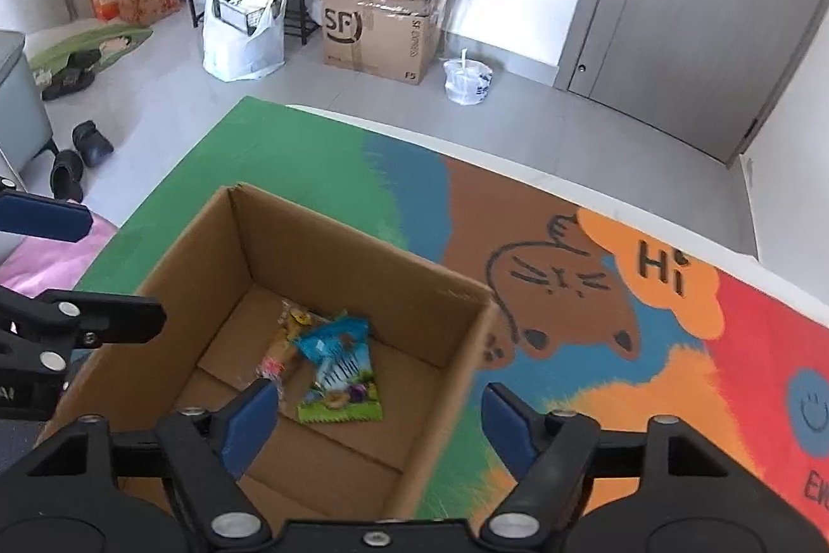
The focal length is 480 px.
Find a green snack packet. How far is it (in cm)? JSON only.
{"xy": [343, 391], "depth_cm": 27.3}
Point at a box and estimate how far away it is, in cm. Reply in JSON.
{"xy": [382, 28], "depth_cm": 146.0}
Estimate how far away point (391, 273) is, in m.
0.246
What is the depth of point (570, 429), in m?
0.085
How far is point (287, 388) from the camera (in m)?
0.278
